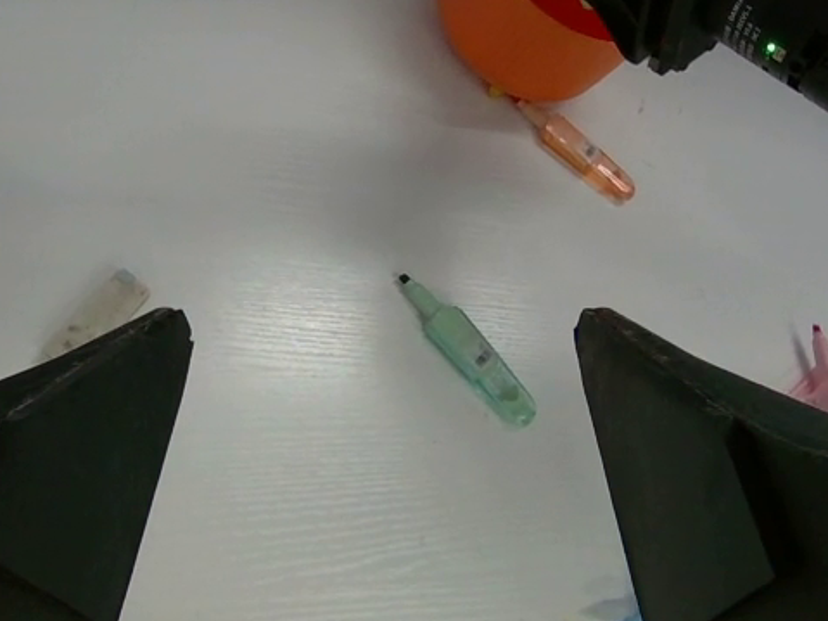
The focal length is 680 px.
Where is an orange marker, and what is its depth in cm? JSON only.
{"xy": [559, 134], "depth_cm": 48.9}
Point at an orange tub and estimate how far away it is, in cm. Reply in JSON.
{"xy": [519, 26], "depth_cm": 41.9}
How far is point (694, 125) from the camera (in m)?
0.570
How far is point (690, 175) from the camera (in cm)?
54.6
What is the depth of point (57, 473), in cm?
9.6
